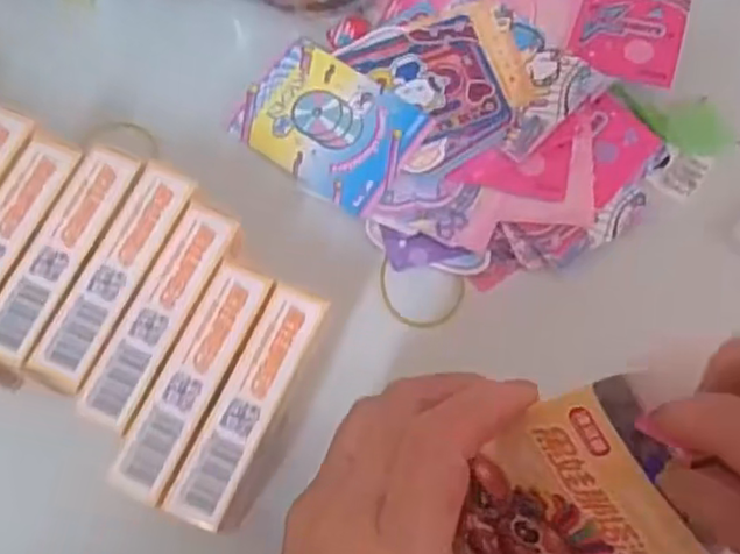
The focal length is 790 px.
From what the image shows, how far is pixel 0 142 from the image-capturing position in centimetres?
30.5

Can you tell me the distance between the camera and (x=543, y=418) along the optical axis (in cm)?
23.2

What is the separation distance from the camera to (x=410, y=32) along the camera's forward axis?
39.5 centimetres

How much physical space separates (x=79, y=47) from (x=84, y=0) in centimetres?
2.7

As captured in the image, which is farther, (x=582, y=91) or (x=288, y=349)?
(x=582, y=91)

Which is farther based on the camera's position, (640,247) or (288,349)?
(640,247)

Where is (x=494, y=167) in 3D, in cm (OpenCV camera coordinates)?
(5.9, -5.2, 37.3)

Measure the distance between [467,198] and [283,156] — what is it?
9.0 centimetres

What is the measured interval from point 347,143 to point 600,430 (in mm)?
202

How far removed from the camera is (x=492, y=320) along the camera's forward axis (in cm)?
35.9

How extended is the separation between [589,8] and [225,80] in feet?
0.609

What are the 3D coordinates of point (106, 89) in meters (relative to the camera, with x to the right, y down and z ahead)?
(-0.130, -0.093, 0.390)

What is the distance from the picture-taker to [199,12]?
0.406 metres

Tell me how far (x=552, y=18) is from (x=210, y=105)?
0.175 metres

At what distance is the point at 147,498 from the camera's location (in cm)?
26.6

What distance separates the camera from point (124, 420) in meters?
0.273

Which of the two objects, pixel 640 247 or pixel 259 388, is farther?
pixel 640 247

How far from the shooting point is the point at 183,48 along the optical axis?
400 millimetres

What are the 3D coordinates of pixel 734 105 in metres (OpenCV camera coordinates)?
(0.186, -0.088, 0.405)

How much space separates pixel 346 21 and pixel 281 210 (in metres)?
0.105

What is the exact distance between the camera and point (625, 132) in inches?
15.34
